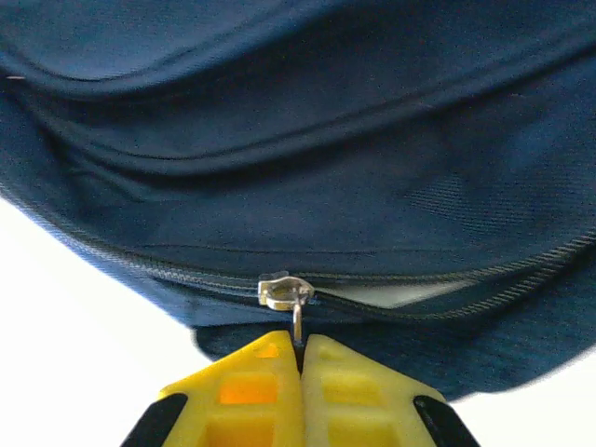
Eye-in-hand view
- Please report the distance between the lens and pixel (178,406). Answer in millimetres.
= 60
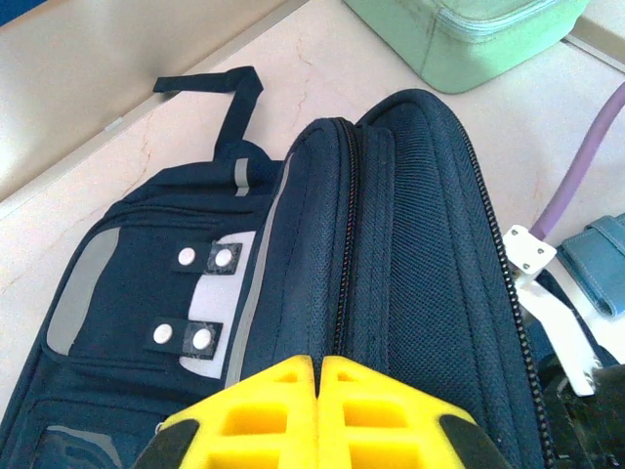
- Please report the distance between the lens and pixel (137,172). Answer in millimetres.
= 418
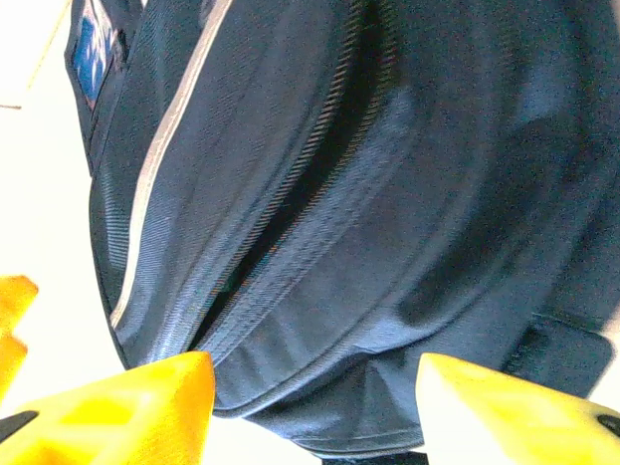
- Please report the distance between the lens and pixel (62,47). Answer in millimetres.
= 539
